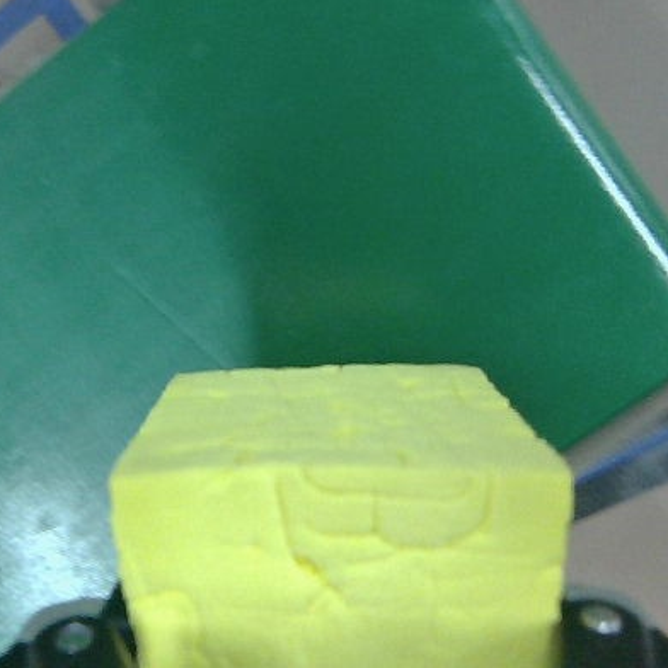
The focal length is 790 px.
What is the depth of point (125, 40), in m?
0.187
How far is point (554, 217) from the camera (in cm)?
18.4
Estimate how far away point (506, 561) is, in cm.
10.7
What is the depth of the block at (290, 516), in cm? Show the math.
True span ≈ 6.2 cm
Edges: (113, 516), (570, 516)
Span in pixels = 570 - 113 = 457 px
Distance = focal length × true span / span in pixels = 790 × 6.2 / 457 = 10.7 cm
